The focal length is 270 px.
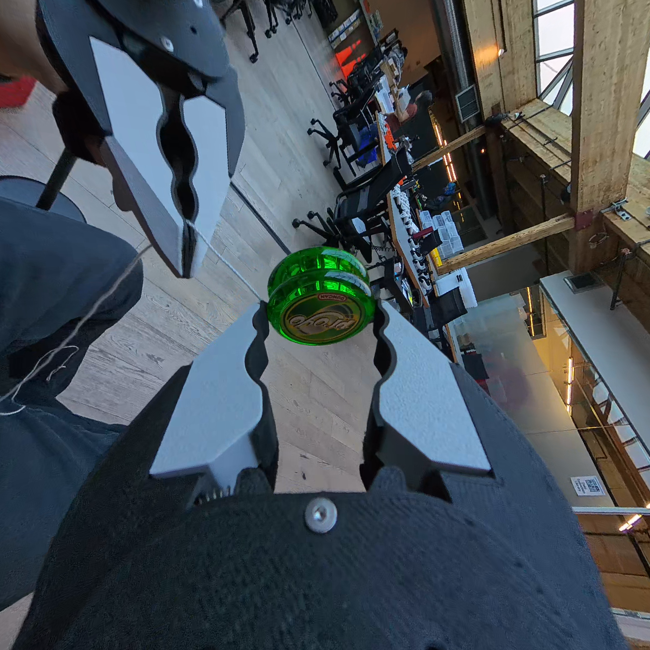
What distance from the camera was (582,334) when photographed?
451.3cm

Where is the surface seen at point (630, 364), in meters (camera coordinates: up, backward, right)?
(-0.576, -3.950, 4.430)

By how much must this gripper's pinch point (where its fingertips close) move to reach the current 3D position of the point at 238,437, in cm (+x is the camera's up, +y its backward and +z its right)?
(-4.1, 8.6, -2.0)

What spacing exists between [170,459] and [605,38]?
16.790 ft

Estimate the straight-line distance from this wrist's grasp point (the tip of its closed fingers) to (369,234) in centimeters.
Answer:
209.4

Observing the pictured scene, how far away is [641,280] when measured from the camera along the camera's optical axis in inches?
169.99

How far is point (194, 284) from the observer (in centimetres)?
126.6

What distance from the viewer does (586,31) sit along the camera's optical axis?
2.844 meters

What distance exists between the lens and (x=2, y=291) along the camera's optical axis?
12.09 inches

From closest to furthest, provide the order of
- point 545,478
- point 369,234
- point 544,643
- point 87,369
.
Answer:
point 544,643
point 545,478
point 87,369
point 369,234

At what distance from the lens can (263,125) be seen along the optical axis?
7.805 feet

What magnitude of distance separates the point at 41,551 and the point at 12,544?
32 millimetres

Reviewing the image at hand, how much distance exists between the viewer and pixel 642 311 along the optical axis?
4231 millimetres

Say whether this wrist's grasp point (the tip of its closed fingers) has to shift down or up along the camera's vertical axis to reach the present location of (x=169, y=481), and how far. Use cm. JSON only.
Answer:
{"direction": "down", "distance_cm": 4.7}

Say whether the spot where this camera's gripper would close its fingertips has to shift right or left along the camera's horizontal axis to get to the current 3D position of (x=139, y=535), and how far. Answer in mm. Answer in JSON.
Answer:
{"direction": "left", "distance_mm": 33}

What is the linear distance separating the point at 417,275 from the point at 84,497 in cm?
245.0

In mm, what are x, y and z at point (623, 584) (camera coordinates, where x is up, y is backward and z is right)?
(-3667, -3854, 4222)

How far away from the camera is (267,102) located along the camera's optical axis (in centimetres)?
260.3

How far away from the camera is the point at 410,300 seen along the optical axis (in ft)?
6.734

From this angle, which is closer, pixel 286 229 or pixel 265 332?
pixel 265 332

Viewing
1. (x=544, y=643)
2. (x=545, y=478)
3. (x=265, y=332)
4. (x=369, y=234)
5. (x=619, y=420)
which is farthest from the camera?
(x=619, y=420)

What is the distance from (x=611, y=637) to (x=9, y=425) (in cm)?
49.0

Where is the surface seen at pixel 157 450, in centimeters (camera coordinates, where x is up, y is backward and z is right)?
(-3.0, -6.5, -4.0)

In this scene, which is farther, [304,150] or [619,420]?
[619,420]

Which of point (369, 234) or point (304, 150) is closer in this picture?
point (369, 234)

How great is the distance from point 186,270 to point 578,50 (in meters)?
5.033

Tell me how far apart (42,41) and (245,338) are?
14.5cm
